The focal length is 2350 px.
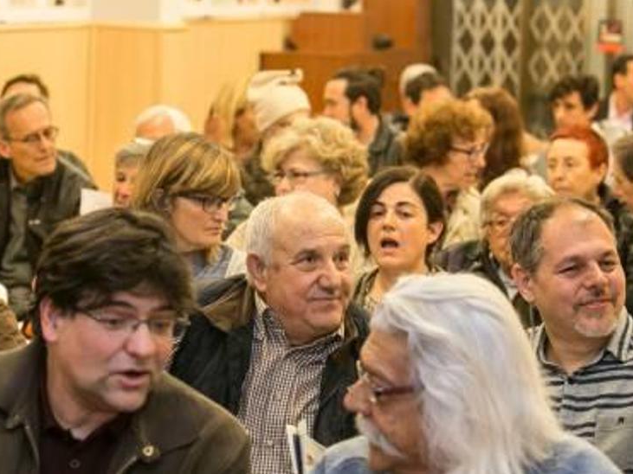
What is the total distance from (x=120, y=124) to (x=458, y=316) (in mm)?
9078

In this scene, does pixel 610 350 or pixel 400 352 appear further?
pixel 610 350

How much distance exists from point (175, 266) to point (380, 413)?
38 cm

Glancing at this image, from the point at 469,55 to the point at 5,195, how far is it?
26.5 feet

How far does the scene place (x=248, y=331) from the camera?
5.00m

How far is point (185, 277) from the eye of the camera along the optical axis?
359cm

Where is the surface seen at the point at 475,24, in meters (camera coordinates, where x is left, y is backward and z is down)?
(-1.11, -16.29, -1.48)

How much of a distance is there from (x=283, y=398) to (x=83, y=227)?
1427 mm

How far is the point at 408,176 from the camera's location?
21.5 ft

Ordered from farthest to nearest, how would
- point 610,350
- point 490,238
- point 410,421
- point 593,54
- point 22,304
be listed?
point 593,54
point 22,304
point 490,238
point 610,350
point 410,421

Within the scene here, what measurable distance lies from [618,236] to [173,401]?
14.3ft

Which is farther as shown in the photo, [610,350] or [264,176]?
[264,176]

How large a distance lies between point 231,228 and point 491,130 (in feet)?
6.22

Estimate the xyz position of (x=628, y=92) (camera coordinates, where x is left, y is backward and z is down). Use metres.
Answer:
(-1.81, -13.58, -0.84)

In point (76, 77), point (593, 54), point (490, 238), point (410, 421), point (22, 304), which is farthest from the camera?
point (593, 54)

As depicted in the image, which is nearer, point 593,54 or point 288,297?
point 288,297

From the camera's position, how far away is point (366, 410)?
11.7ft

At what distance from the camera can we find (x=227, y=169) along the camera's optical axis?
618 cm

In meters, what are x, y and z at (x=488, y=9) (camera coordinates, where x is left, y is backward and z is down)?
(-1.20, -16.30, -1.59)

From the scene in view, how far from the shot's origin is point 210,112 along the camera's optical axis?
10356mm

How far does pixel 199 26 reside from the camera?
13264mm

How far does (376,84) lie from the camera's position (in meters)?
11.4

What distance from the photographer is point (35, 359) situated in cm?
366
